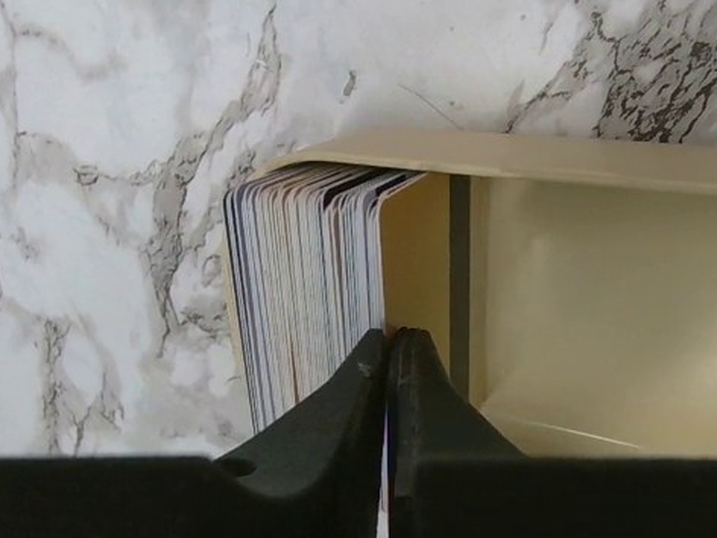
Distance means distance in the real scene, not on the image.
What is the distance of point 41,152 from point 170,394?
0.372 ft

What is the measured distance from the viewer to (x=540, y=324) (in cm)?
19.1

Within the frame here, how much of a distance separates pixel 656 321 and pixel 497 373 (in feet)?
0.173

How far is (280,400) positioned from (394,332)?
0.117 feet

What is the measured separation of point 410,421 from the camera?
0.299 feet

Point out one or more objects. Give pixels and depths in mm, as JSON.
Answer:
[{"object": "beige oval tray", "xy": [687, 163], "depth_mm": 137}, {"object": "credit cards", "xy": [307, 269], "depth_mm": 145}]

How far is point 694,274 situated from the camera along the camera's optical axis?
163 millimetres

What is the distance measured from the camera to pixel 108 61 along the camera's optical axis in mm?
243

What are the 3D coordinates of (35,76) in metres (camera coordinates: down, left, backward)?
(-0.074, 0.123, -0.264)

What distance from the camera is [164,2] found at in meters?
0.221

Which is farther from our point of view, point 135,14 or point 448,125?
point 135,14

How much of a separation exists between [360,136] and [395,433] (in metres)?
0.108

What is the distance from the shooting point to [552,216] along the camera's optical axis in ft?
0.581

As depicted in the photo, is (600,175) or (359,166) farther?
(359,166)

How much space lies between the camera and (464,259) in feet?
0.589

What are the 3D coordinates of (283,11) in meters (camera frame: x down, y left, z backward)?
(-0.077, 0.022, -0.200)

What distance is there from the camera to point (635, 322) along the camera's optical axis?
0.176 m

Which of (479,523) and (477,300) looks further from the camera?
(477,300)
